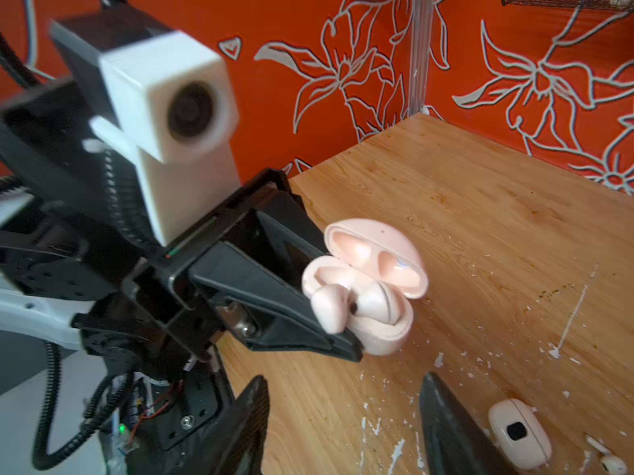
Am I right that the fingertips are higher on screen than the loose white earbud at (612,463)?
Yes.
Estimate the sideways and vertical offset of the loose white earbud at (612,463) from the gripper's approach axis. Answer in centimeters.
Right: 25.5 cm; down: 21.2 cm.
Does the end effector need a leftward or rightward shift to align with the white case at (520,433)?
Right.
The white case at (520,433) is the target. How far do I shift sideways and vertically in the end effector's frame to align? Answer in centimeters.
Right: 17.2 cm; down: 19.7 cm.
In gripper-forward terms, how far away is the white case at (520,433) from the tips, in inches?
3.8 in.
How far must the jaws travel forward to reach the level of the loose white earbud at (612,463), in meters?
0.081 m.
